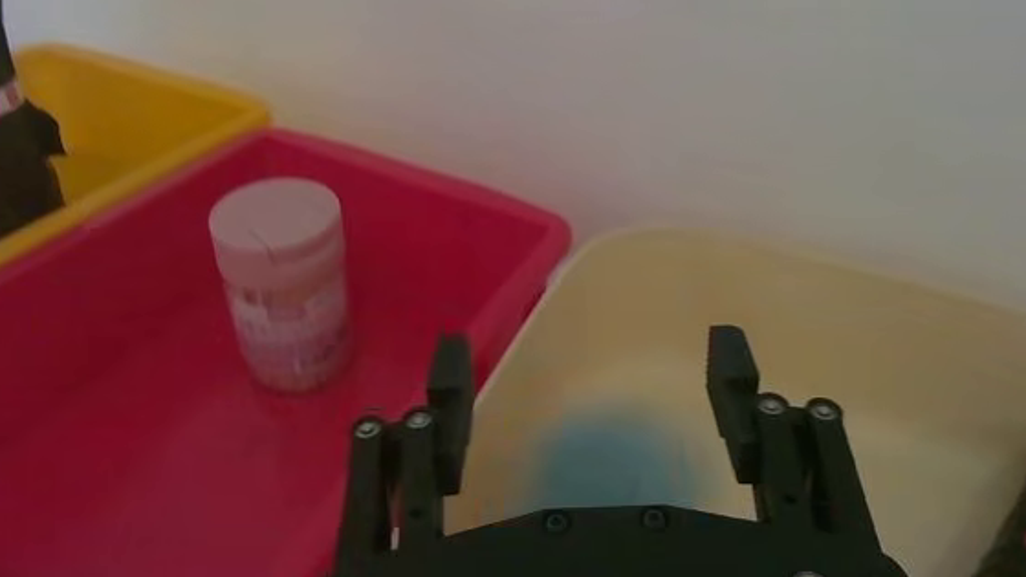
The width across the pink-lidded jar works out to 4.5 cm.
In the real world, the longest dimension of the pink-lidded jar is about 9.0 cm.
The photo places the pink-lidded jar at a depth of 27.4 cm.
